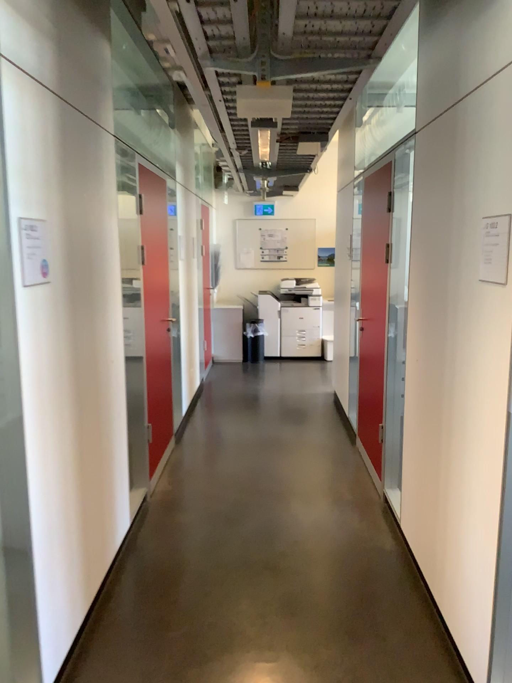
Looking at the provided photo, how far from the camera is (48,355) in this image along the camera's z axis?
1.98 m

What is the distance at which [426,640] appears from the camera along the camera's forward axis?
2338 mm

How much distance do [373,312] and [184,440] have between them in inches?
80.0

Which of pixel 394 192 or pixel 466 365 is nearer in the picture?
pixel 466 365

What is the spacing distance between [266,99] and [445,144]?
86 centimetres

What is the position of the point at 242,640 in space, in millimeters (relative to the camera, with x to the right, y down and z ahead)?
(-50, 1262, 2352)

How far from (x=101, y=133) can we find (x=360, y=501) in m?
2.59

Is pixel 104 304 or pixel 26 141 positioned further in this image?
pixel 104 304

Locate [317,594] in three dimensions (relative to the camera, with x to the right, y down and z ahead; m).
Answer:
(0.29, 1.21, 2.64)

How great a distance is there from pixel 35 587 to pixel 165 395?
1.92m

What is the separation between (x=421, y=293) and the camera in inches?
107

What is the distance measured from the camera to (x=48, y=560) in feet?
6.40

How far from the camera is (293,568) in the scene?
2.85m

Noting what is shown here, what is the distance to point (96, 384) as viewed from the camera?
2582 mm

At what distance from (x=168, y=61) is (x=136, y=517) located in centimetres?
243

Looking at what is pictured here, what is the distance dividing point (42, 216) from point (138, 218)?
5.11 ft

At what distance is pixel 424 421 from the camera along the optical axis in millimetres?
2676

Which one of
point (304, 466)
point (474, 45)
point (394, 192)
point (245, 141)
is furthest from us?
point (304, 466)

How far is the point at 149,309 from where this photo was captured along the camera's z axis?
11.5ft

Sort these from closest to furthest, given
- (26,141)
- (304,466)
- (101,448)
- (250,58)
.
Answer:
(26,141) < (250,58) < (101,448) < (304,466)

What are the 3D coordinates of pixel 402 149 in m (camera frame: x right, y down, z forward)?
(0.78, -0.97, 3.01)

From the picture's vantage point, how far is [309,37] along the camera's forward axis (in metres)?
2.01

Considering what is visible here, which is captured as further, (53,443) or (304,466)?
(304,466)
